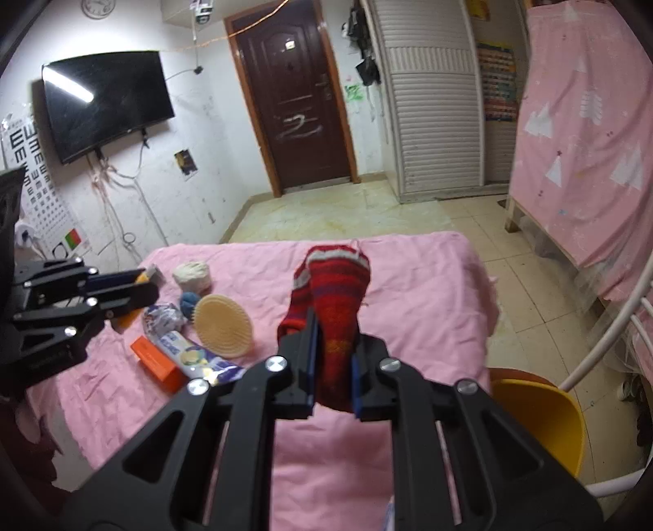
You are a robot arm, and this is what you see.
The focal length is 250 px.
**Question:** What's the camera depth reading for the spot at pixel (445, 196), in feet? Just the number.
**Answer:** 6.1

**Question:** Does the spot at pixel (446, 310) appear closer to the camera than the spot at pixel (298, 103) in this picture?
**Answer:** Yes.

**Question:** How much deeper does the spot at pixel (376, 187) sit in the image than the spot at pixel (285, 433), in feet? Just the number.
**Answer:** 7.1

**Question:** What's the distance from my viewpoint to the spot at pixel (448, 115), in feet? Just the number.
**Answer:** 4.8

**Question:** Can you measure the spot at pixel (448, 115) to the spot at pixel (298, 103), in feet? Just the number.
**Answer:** 4.4

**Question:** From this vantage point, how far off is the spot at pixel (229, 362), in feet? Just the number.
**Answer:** 0.7

